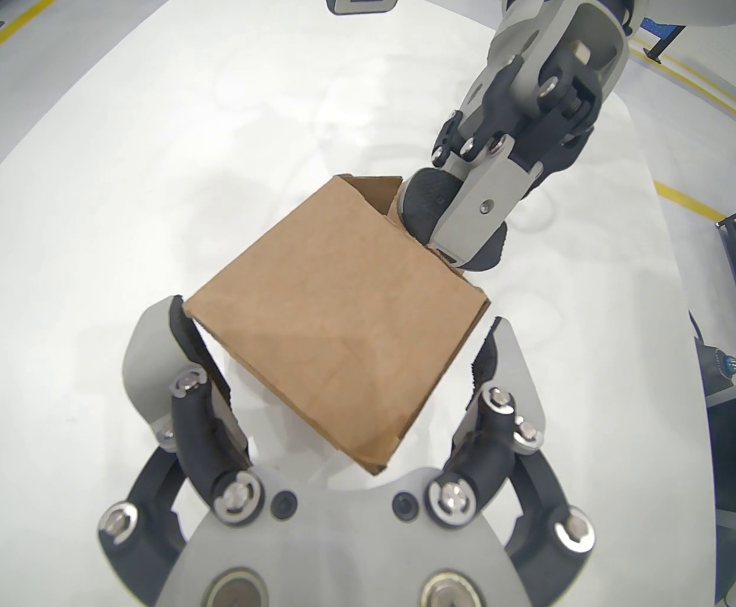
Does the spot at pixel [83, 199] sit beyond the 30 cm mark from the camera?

no

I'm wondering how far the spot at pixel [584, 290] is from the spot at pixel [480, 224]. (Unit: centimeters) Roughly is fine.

Best guess: 19 cm.

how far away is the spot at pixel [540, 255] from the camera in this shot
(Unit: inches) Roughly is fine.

That's 10 in.

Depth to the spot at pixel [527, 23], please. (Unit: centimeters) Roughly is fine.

Looks like 11 cm.

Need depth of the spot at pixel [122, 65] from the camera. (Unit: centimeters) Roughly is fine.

It's 21 cm away.

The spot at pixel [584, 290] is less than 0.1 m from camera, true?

no

